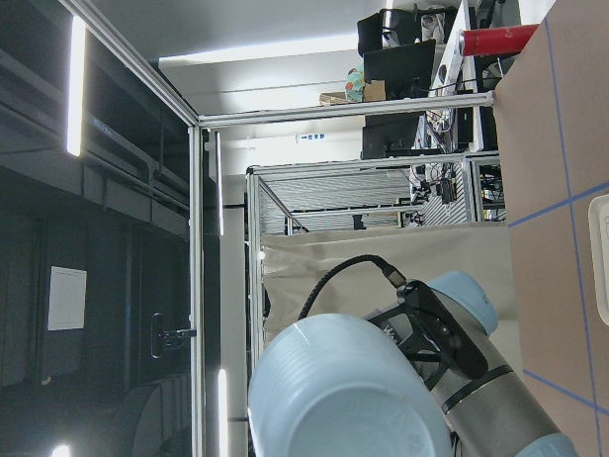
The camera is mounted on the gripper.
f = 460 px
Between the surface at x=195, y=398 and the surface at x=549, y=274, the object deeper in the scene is the surface at x=195, y=398.
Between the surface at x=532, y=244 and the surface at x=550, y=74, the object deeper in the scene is the surface at x=532, y=244.
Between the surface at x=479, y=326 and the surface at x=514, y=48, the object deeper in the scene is the surface at x=514, y=48.
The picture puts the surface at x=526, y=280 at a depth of 1185 mm.
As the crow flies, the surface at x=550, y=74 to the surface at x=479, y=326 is 750 mm.
